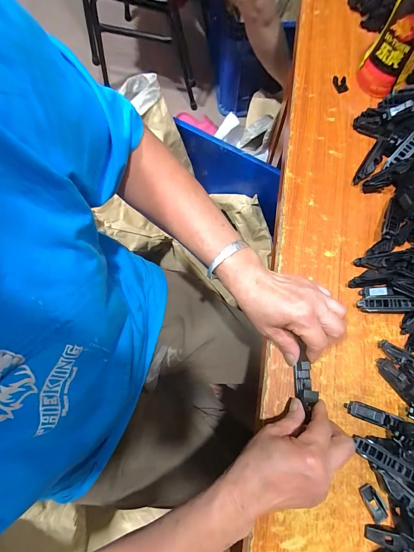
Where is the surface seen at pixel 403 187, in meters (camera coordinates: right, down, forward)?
(0.293, -0.123, 0.392)

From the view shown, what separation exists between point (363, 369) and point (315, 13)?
0.575 meters

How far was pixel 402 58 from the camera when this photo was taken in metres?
0.393

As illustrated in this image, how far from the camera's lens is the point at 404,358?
0.303 metres

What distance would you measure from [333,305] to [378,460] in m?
0.187

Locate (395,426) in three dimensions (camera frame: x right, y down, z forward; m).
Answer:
(0.222, 0.178, 0.268)

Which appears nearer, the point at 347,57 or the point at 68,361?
the point at 68,361

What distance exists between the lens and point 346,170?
403 millimetres

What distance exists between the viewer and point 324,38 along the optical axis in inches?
18.84

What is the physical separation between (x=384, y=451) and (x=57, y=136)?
435 mm

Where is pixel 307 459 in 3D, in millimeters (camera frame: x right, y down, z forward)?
(89, 164, 206)

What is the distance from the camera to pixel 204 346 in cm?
42.6

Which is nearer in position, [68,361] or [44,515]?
[68,361]

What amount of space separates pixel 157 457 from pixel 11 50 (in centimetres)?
45.0

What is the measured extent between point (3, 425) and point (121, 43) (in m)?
1.269

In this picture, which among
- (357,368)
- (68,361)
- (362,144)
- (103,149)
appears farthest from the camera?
(362,144)

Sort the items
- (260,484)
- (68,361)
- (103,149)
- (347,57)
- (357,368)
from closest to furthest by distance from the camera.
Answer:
(260,484)
(68,361)
(103,149)
(357,368)
(347,57)

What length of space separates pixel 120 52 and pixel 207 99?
339mm

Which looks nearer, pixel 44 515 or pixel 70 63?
pixel 70 63

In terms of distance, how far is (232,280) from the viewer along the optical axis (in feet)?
0.992

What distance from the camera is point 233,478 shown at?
8.59 inches

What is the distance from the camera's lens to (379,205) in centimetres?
38.6

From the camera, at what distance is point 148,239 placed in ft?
2.111
